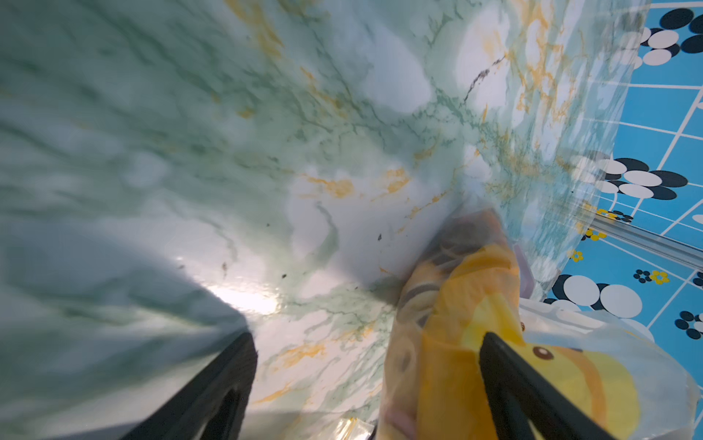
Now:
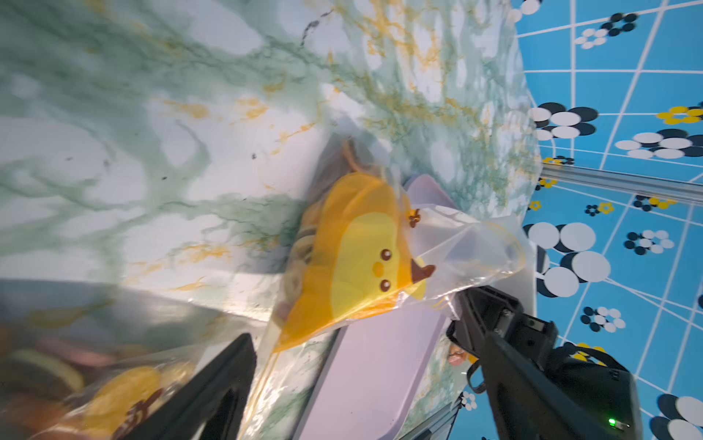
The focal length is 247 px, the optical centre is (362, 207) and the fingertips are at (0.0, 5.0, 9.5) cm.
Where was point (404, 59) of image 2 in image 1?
[541, 115]
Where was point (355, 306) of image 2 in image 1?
out of view
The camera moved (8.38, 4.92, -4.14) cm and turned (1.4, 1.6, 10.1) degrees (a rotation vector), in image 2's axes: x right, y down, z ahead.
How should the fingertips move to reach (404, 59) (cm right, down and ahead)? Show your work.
In image 1: (541, 115)
Lens distortion: small
Corrected for the turn = (541, 115) rotated by (-1.4, -1.6, -10.1) degrees = (511, 95)
Shift in x = 511 - 404 = 107 px
Pixels from centre = 511 - 362 = 149 px
Depth = (focal length * move right - pixels from centre * move ahead) / shift = (247 * 8.38 - 149 * (-4.14)) / 107 = (2069.86 - (-616.86)) / 107 = 2686.72 / 107 = 25.1 cm
Right of the camera ≈ 4.2 cm
Down from the camera ≈ -14.0 cm
Offset = (right, down, depth) - fingertips = (4.2, -14.0, 25.1) - (0.0, 5.0, 9.5) = (4.2, -19.0, 15.6) cm
Between the fingers? no
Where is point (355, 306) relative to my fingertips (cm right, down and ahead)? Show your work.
In image 1: out of view, so can't triangulate
Depth by eye ≈ 15.5 cm
Right of the camera ≈ -0.4 cm
Down from the camera ≈ 5.9 cm
Offset = (right, down, depth) - fingertips = (-0.4, 5.9, 15.5) - (0.0, 5.0, 9.5) = (-0.4, 0.9, 6.0) cm
Between the fingers? no
